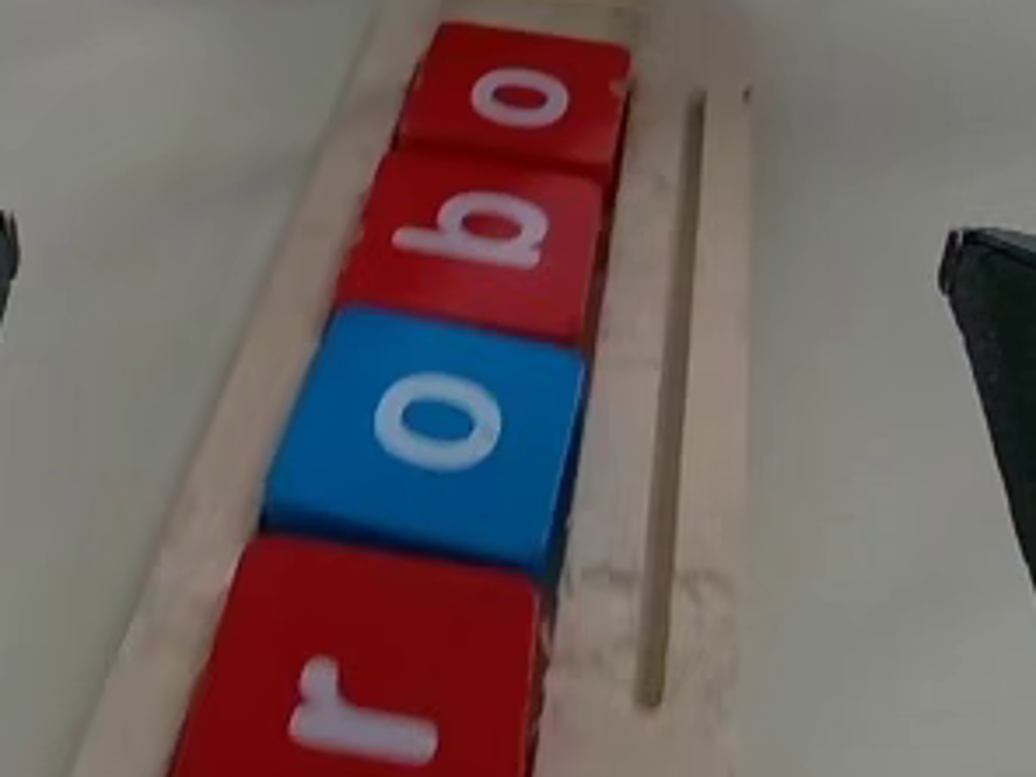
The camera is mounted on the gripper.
1. Give me the width of the blue block at (428,439), please.
About 29 mm, judging by the image.
2. What is the distance between the camera and the blue block at (428,439)?
Close to 141 mm.
